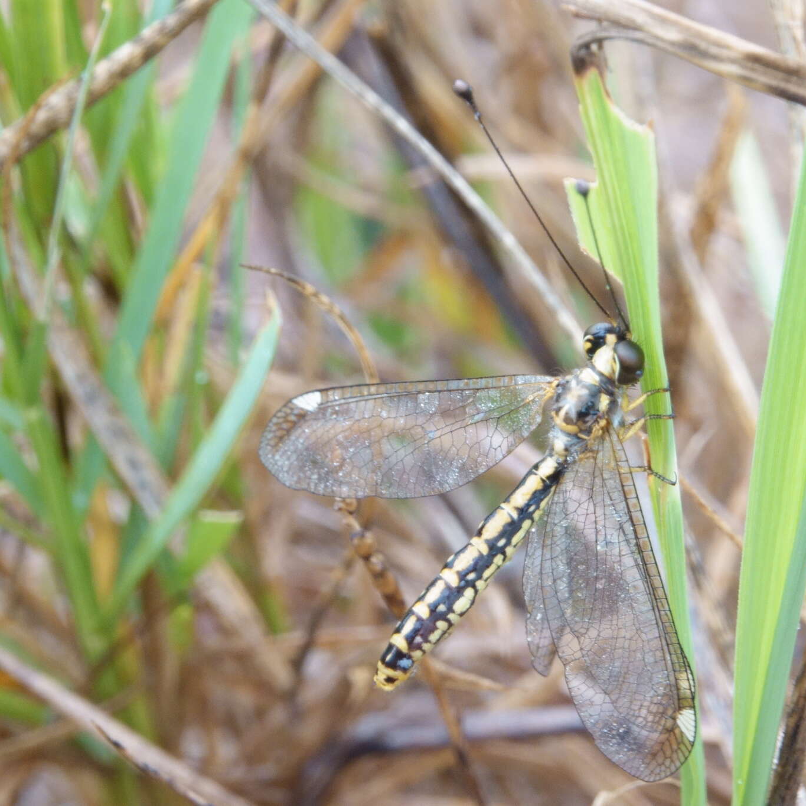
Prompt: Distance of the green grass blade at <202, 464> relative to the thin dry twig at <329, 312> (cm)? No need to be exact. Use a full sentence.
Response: The Euclidean distance from the thin dry twig at <329, 312> to the green grass blade at <202, 464> measures 2cm.

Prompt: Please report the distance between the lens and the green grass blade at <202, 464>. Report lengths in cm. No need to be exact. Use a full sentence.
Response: The range from the camera to the green grass blade at <202, 464> is 11cm.

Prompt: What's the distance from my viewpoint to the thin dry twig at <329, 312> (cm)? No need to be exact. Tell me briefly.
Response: The thin dry twig at <329, 312> sits 10cm from the camera.

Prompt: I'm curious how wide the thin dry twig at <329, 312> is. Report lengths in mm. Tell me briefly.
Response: The thin dry twig at <329, 312> measures 1mm across.

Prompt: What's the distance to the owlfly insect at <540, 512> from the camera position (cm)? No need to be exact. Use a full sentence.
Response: Along the camera's viewing axis, the owlfly insect at <540, 512> is 11cm out.

